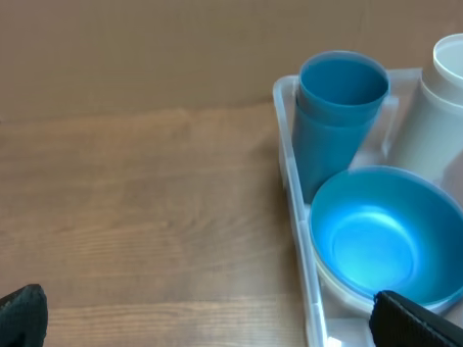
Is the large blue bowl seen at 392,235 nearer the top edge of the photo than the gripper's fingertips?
Yes.
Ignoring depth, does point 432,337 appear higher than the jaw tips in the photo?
No.
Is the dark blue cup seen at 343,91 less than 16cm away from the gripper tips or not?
no
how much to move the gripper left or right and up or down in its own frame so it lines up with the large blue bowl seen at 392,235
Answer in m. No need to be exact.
Go 0.23m right and 0.17m down.
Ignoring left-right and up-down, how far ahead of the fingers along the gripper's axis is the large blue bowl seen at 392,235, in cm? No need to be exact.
Looks like 28cm.
